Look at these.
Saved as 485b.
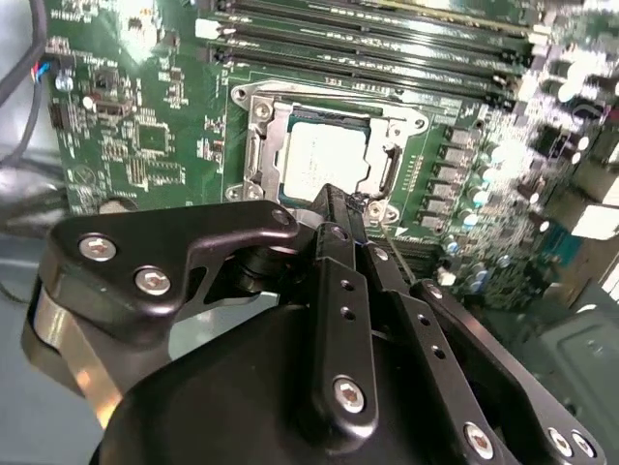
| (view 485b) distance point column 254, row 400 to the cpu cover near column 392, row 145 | 16.9 centimeters |
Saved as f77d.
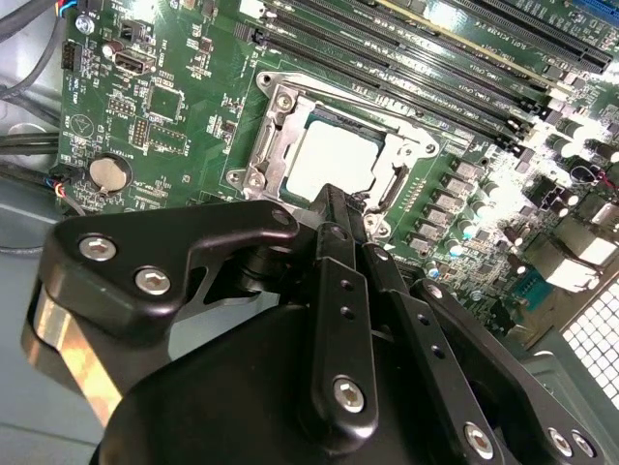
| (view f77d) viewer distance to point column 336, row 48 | 18.1 centimeters |
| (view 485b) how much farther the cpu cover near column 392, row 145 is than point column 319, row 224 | 6.9 centimeters |
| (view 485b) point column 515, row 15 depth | 17.5 centimeters |
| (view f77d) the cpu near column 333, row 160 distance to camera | 20.3 centimeters |
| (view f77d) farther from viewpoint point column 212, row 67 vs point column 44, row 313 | point column 212, row 67 |
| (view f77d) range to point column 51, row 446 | 13.7 centimeters |
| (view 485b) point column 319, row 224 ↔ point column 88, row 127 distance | 14.7 centimeters |
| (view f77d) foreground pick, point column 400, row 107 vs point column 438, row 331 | point column 438, row 331 |
